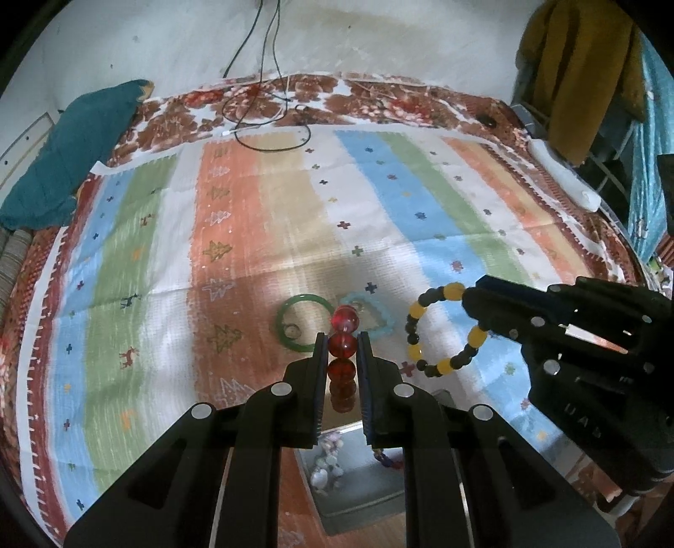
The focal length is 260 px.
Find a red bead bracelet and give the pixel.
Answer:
(343, 346)

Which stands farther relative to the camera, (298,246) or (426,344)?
(298,246)

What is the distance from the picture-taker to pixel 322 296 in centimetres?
31.5

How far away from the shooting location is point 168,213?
0.36 meters

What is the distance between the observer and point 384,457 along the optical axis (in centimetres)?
21.3

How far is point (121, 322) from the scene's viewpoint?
245 mm

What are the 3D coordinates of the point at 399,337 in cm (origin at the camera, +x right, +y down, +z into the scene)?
(6.9, 7.0, 29.7)

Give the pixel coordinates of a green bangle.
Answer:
(301,323)

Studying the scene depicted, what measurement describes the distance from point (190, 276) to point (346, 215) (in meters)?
0.25

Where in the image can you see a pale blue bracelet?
[375, 316]

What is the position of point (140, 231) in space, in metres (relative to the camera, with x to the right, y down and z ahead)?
(-0.336, -0.079, 0.331)

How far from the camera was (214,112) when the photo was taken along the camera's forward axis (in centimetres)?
56.3

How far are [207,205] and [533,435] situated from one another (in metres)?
0.59

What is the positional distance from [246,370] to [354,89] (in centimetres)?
87.2

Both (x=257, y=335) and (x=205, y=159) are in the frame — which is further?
(x=205, y=159)

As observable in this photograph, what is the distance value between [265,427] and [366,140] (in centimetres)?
64.0

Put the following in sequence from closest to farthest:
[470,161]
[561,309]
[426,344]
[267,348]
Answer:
[561,309] → [267,348] → [426,344] → [470,161]

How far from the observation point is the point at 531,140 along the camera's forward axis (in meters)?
0.77

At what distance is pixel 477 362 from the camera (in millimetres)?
281

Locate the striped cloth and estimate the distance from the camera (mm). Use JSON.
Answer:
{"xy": [253, 219], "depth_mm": 372}

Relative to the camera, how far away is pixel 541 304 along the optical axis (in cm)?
10.1
